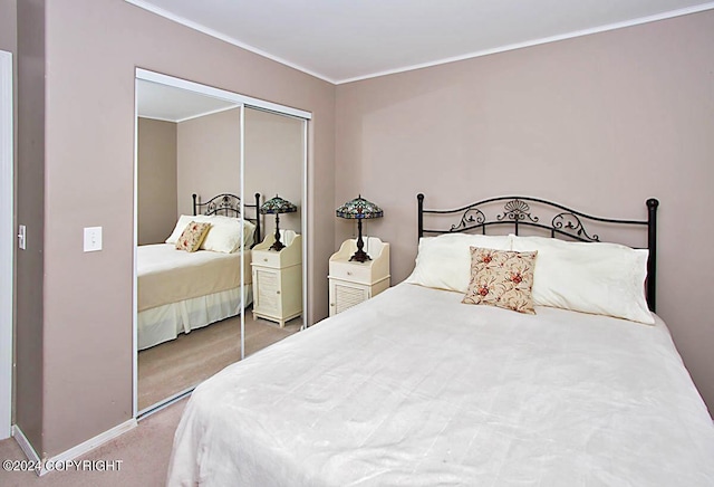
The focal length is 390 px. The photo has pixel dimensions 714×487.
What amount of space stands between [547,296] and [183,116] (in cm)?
252

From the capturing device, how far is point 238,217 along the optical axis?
9.55ft

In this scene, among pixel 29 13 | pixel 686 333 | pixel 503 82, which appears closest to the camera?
pixel 29 13

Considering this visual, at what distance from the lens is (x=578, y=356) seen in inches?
65.7

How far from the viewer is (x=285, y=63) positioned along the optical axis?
320cm

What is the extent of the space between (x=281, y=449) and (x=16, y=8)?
8.54ft

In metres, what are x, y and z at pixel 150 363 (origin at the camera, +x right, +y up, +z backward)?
(-1.28, -0.74, -2.44)

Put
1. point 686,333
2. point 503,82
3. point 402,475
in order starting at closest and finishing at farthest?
1. point 402,475
2. point 686,333
3. point 503,82

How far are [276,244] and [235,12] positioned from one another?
1667mm

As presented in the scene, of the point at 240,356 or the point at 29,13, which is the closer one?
the point at 29,13

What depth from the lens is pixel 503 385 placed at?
1418 mm

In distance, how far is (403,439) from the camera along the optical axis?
3.65ft

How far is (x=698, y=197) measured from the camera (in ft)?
7.67

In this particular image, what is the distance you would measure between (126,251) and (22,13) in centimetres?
131

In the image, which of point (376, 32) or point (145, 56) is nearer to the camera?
point (145, 56)

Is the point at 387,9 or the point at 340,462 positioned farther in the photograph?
the point at 387,9

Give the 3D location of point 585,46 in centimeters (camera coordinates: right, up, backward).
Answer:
(152, 131, -262)

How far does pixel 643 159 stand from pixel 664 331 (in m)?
1.09

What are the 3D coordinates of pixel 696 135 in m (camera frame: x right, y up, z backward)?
(2.01, 0.64, -2.33)

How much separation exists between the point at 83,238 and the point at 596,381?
2.41 metres

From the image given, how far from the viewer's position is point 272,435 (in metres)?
1.16

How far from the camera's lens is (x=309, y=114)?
350cm

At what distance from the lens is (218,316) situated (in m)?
2.91
